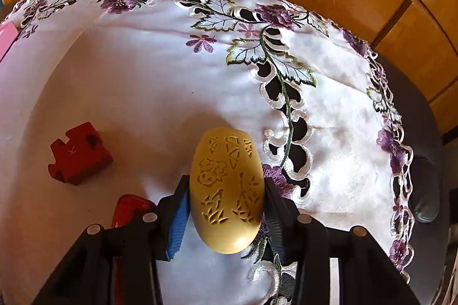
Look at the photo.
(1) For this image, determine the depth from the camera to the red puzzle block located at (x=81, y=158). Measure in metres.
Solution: 0.10
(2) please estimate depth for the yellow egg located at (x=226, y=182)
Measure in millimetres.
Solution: 100
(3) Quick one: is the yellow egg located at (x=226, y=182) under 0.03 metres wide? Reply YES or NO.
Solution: NO
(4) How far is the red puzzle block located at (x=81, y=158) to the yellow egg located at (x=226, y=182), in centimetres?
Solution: 9
